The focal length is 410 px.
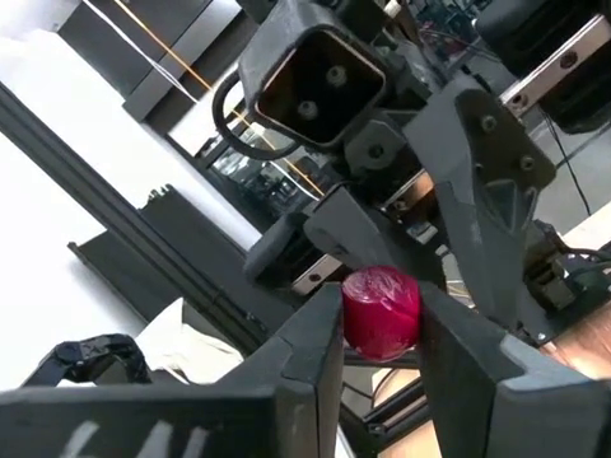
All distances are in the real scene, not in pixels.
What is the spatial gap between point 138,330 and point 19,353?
2.200 feet

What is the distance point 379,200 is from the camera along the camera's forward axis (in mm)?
180

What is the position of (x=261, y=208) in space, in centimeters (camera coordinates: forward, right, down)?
(381.7, -39.0, -19.3)

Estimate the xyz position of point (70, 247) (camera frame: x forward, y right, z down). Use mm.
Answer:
(3041, -1640, 129)

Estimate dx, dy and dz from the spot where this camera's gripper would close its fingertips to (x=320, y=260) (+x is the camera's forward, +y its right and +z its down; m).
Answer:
(0.096, -0.013, -0.003)

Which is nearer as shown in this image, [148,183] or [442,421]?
[442,421]

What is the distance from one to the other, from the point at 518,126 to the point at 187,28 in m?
3.636

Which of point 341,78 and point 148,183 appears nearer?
point 341,78

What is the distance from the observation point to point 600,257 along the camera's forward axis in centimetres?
53.4

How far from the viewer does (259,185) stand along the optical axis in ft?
12.555

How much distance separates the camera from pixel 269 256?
0.663 ft

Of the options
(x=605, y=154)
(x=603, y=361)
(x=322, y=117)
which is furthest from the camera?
(x=605, y=154)

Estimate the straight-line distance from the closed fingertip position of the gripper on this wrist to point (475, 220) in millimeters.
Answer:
40

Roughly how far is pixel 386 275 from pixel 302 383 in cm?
4.8

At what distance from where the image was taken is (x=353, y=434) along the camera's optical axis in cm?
61.7

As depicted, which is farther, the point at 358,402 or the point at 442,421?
the point at 358,402

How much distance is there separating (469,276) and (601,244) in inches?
24.13

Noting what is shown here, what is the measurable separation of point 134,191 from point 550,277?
11.026 ft

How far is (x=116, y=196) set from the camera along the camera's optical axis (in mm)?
557

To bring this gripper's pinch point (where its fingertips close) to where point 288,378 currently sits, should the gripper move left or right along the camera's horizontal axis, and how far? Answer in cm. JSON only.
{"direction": "left", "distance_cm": 2.3}

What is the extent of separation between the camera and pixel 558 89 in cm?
15.4

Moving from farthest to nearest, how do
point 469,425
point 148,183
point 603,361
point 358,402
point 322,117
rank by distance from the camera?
1. point 148,183
2. point 358,402
3. point 603,361
4. point 322,117
5. point 469,425

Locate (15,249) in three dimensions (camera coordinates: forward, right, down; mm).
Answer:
(2864, -1888, 137)

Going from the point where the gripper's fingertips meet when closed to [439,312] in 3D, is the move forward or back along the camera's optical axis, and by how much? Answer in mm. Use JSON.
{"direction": "back", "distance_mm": 26}

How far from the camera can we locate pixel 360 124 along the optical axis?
0.171 m

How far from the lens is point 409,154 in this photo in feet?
0.549

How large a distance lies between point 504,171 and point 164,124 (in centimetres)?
388.4
